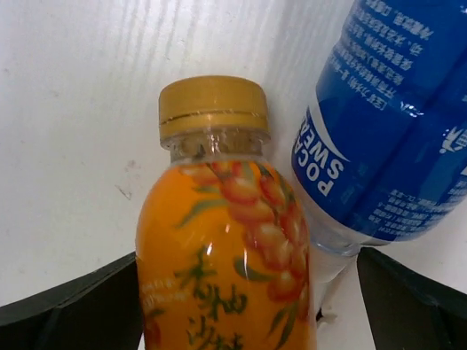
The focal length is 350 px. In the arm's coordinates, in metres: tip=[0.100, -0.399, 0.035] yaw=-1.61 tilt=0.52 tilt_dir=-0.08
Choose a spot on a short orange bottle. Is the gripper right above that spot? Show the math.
Short orange bottle: at (225, 293)
Going straight down, the gripper lands at: (263, 255)
Offset right in the picture ≈ -0.011 m
Offset up in the picture ≈ 0.014 m (measured in the arm's xy plane; from this camera angle, the point appears below the landing spot)
Picture right, in the arm's axes = (cos(yaw), sin(yaw)) = (cos(-1.61), sin(-1.61)) = (-0.039, -0.999)
Picture up, in the arm's axes = (-sin(yaw), cos(yaw)) = (0.999, -0.039)
Move = offset right × picture right + offset up × picture up = -0.011 × (-0.039, -0.999) + 0.014 × (0.999, -0.039) = (0.014, 0.010) m
New position = tip + move = (0.100, -0.399) + (0.014, 0.010) = (0.114, -0.389) m
Length of the move = √(0.014² + 0.010²) = 0.017 m
Lined up (within 0.02 m)? 0.017 < 0.02, so yes
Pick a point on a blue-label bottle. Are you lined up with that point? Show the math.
Blue-label bottle: at (416, 116)
Going straight down, the gripper lands at: (263, 255)
Offset right in the picture ≈ 0.043 m
Offset up in the picture ≈ 0.061 m
Picture right, in the arm's axes = (cos(yaw), sin(yaw)) = (cos(-1.61), sin(-1.61)) = (-0.039, -0.999)
Picture up, in the arm's axes = (-sin(yaw), cos(yaw)) = (0.999, -0.039)
Move = offset right × picture right + offset up × picture up = 0.043 × (-0.039, -0.999) + 0.061 × (0.999, -0.039) = (0.059, -0.045) m
New position = tip + move = (0.100, -0.399) + (0.059, -0.045) = (0.159, -0.444) m
Length of the move = √(0.059² + (-0.045)²) = 0.074 m
Lined up (within 0.02 m)? 0.074 ≥ 0.02, so no
